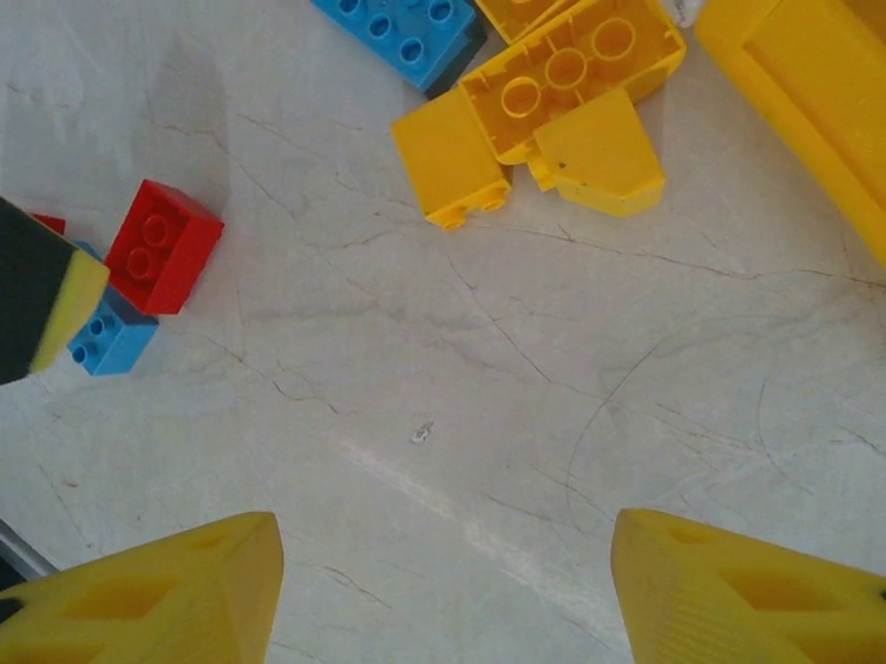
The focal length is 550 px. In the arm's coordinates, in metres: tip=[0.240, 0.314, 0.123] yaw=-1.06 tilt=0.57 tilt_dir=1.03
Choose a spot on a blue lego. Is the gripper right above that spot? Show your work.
Blue lego: pixel (429, 40)
Spot straight below the gripper: (535, 438)
Offset right in the picture ≈ -0.031 m
Offset up in the picture ≈ 0.140 m
Picture right, in the arm's axes = (cos(yaw), sin(yaw)) = (cos(-1.06), sin(-1.06)) = (0.489, -0.872)
Picture up, in the arm's axes = (-sin(yaw), cos(yaw)) = (0.872, 0.489)
Move = offset right × picture right + offset up × picture up = -0.031 × (0.489, -0.872) + 0.140 × (0.872, 0.489) = (0.107, 0.095) m
New position = tip + move = (0.240, 0.314) + (0.107, 0.095) = (0.347, 0.409) m
Length of the move = √(0.107² + 0.095²) = 0.143 m
Lined up (within 0.02 m)? 0.143 ≥ 0.02, so no
